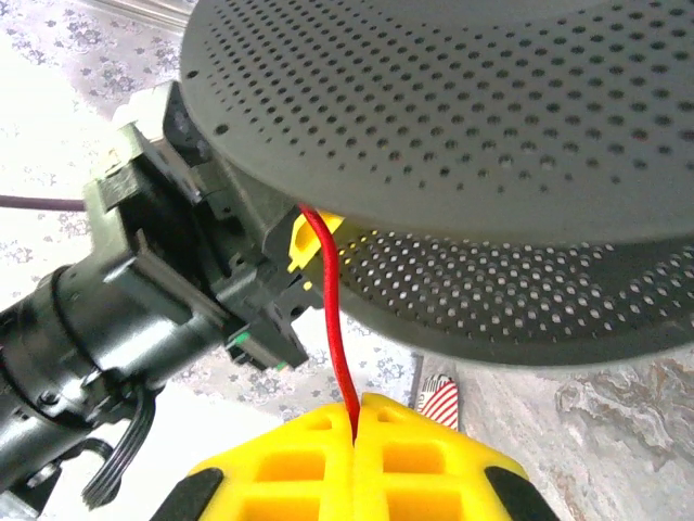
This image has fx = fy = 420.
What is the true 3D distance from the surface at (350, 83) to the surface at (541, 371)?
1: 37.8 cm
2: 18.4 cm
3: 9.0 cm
3
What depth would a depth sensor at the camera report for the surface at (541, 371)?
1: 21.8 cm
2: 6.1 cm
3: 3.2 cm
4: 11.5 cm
4
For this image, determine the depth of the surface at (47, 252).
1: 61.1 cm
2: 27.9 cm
1
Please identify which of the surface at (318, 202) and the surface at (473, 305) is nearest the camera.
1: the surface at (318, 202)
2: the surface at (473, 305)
1
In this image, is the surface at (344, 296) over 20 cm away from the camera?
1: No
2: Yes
1
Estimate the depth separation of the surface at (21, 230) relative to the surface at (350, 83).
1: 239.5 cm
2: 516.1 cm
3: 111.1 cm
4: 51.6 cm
4
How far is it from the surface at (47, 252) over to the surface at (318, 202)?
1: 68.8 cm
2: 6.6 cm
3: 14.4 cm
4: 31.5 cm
1
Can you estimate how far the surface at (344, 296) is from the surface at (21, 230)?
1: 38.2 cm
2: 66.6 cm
2
